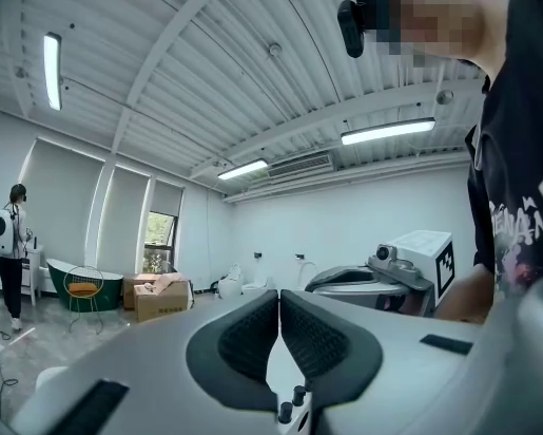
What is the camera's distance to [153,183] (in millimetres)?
3201

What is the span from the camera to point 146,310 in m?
1.802

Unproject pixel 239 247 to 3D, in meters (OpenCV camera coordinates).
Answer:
(-0.904, 0.865, 4.481)

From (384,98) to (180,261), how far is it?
15.986ft

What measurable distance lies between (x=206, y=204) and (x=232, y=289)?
93.18 inches

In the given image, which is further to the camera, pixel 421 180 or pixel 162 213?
pixel 162 213

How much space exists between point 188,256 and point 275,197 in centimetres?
268.5

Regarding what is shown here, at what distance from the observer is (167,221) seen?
352.2 centimetres

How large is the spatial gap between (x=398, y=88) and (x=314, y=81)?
40.85 inches

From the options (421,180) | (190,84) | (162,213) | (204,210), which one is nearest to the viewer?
(190,84)

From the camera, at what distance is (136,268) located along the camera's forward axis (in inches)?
108.99

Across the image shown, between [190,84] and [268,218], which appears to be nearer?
[190,84]

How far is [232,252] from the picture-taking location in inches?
181.39

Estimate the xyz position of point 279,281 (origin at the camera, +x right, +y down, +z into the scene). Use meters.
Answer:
(0.196, 1.519, 3.646)

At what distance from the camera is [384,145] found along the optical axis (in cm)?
233.1

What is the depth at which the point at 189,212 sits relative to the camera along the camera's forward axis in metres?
3.859

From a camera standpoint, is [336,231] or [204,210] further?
[204,210]

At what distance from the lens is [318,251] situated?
10.823ft

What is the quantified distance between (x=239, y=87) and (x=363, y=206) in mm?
2971

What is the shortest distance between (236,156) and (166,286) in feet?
8.165

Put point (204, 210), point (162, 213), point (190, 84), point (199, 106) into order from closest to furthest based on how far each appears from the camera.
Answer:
1. point (190, 84)
2. point (199, 106)
3. point (162, 213)
4. point (204, 210)

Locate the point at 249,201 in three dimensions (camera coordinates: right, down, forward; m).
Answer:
(-0.646, -0.474, 4.577)

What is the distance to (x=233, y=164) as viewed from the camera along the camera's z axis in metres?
3.005
